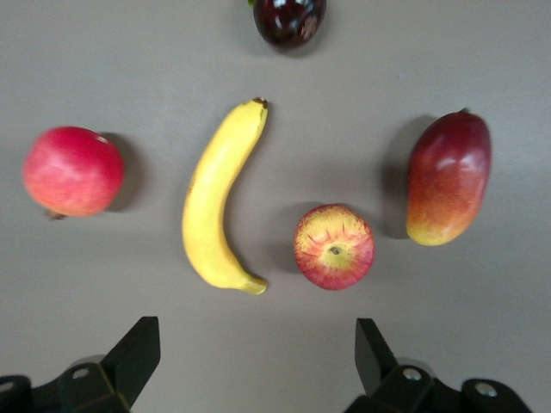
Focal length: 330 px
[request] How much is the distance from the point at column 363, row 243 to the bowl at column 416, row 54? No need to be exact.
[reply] I don't see a bowl.
[request] Find the distance between the point at column 75, row 270 and the camera. No need to be exact.
[reply] It's roughly 0.36m from the lens.
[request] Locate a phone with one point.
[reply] I'd need a view that shows the phone, and this one doesn't.
[request] Give me the depth of the point at column 517, row 61. No need to be exact.
[reply] It's roughly 0.31m from the lens.
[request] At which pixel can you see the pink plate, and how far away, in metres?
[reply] I can't find the pink plate in this picture.
[request] Estimate the distance between the camera and the apple at column 335, row 246. No need to be exact.
[reply] The camera is 0.29m from the apple at column 335, row 246.
